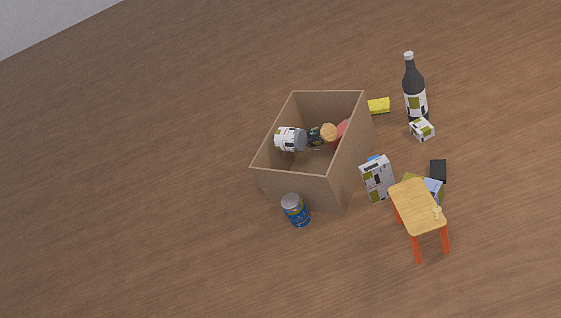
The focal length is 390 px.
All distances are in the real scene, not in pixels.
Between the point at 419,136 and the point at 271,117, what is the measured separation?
716mm

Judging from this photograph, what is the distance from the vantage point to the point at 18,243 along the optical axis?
6.304 feet

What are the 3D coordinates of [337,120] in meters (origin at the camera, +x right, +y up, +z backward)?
(0.229, 0.154, -1.567)

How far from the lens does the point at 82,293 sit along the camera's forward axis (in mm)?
1539

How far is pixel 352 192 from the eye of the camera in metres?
1.38

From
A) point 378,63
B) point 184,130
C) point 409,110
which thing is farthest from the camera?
point 184,130

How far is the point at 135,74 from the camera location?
108.26 inches

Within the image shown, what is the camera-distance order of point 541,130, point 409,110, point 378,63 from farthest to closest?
point 378,63
point 409,110
point 541,130

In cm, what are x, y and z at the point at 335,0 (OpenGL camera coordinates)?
(34.1, 97.8, -238.8)

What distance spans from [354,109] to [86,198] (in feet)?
4.72

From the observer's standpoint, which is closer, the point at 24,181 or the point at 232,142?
the point at 232,142

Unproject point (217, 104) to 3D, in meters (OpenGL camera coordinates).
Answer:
(-0.343, 0.296, -2.098)

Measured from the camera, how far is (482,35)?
1.69m

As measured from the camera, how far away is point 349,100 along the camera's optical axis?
56.99 inches

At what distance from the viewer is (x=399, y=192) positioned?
111.2 centimetres

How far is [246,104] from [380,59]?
0.69 metres

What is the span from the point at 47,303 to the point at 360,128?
1431mm

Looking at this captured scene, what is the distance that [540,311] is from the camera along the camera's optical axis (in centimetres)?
94.6

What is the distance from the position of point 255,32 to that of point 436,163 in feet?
5.26

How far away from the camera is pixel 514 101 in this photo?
1389 millimetres

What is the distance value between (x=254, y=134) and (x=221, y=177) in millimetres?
267

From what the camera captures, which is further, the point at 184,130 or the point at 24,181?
the point at 24,181
